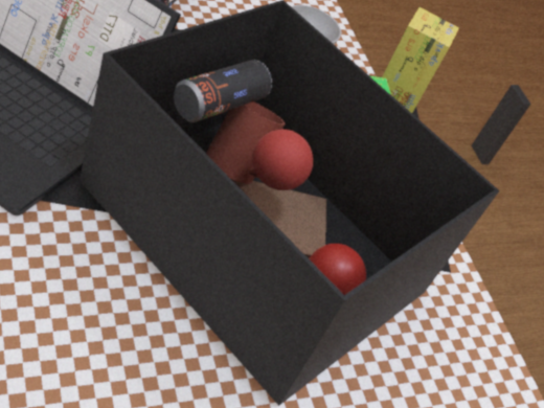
[request] Answer this for the image: the box at <417, 57> closer to the camera than the mug at <242, 139>? (yes/no)
[reply] no
[request] Can you tell how far the can at <222, 90> is from the camera? (in cm)
[reply] The depth of the can at <222, 90> is 99.3 cm.
[request] How far do you reckon the spot at <311, 89> is from the can at <222, 90>? (in cm)
[reply] The can at <222, 90> lies at a distance from the spot at <311, 89> of about 17.5 cm.
[request] camera to the spot at <311, 89> distance pls
(in cm)
[reply] Looking through the camera, the spot at <311, 89> is about 112.2 cm away.
[request] Need depth of the spot at <315, 73> from the camera. (in cm)
[reply] In camera coordinates, the spot at <315, 73> has a depth of 110.5 cm.
[request] Which has the larger depth value, the spot at <174, 74> or the spot at <188, 22>?
[reply] Between the spot at <188, 22> and the spot at <174, 74>, the one that lies farther from the camera is the spot at <188, 22>.
[request] Distance of the spot at <7, 106> from the lens? (in cm)
[reply] The distance between the lens and the spot at <7, 106> is 110.6 cm.
[request] distance from camera to the spot at <218, 333>? (in cm)
[reply] The spot at <218, 333> has a depth from the camera of 97.1 cm.
